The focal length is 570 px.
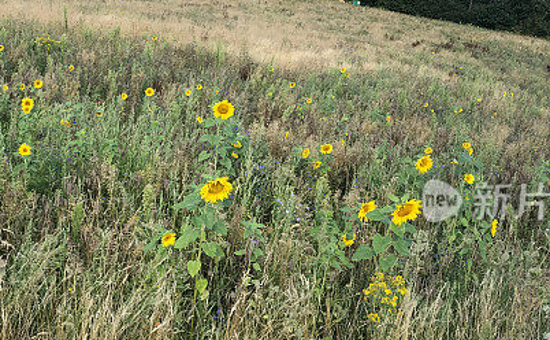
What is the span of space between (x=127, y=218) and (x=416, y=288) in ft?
5.81

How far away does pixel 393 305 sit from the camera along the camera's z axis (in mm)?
2972

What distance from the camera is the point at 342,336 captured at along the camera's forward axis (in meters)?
3.00

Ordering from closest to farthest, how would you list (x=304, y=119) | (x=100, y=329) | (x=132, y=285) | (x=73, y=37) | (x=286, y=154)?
(x=100, y=329) < (x=132, y=285) < (x=286, y=154) < (x=304, y=119) < (x=73, y=37)

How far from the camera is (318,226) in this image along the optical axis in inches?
147

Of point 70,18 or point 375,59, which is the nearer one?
point 70,18

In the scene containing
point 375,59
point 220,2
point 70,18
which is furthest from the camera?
point 220,2

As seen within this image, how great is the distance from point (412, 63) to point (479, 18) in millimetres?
48189

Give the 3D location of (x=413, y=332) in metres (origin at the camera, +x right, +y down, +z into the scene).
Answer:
(0.63, 0.76, 2.76)

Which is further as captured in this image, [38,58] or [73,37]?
[73,37]

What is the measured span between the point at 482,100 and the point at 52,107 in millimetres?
9565

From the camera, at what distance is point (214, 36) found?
1489 centimetres

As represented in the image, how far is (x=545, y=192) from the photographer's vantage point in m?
6.13

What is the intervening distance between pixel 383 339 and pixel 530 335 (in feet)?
2.47

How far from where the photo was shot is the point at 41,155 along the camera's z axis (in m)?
3.84

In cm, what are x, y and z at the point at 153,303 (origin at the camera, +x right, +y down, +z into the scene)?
(-56, 62, 256)

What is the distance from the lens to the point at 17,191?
127 inches

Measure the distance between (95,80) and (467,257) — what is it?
5456mm

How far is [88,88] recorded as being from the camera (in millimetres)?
6711

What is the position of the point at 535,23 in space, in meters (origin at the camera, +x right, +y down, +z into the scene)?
(24.00, -13.59, 59.60)

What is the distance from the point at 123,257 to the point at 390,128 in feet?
17.2

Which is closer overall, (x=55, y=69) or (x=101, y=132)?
(x=101, y=132)

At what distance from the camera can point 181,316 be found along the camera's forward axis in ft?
8.80
